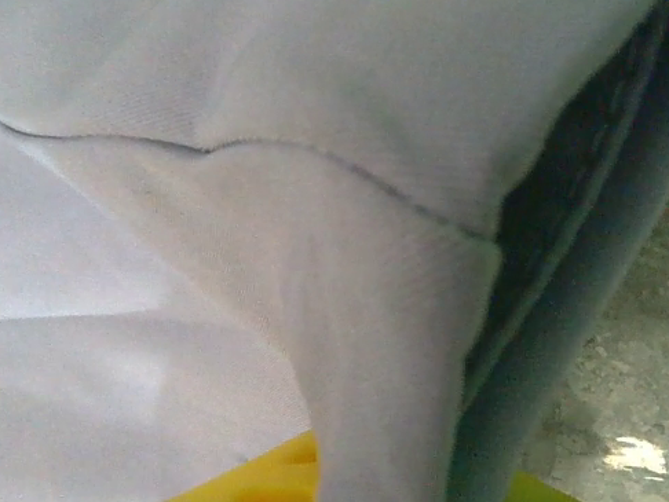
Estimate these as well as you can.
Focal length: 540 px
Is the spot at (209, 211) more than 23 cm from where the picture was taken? no
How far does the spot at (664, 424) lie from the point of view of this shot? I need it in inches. 4.2 in
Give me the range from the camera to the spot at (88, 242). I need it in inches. 6.7 in
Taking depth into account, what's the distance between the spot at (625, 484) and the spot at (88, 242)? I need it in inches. 6.3 in
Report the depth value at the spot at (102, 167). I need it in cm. 14.0 cm
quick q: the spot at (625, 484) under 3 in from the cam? no
